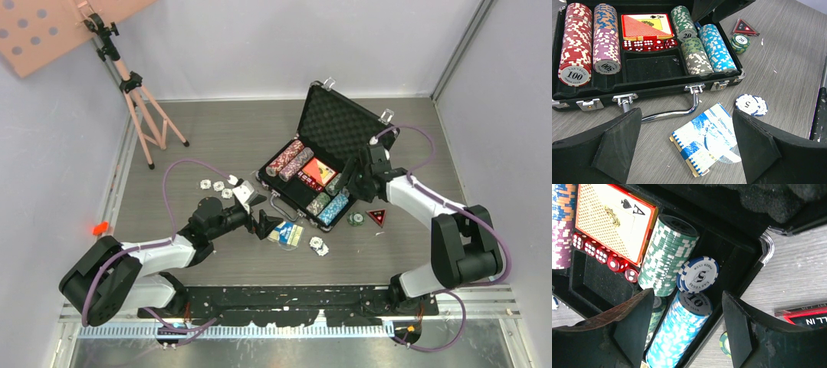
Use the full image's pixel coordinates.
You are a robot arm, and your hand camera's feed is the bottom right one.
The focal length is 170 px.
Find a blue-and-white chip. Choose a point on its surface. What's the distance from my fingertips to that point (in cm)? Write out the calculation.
Where the fingertips would meet: pixel (686, 293), depth ≈ 14.9 cm
Blue-and-white chip: pixel (697, 274), depth ≈ 16.0 cm
Forward = object depth - fingertip depth = 16.0 - 14.9 = 1.1 cm
Right of the fingertips ≈ 1.0 cm
Down from the fingertips ≈ -1.6 cm
Straight-line distance = √(forward² + right² + down²) = √(1.1² + 1.0² + (-1.6)²) = 2.2 cm
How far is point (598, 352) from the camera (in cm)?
6.2
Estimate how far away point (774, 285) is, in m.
0.164
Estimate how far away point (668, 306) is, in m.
0.189
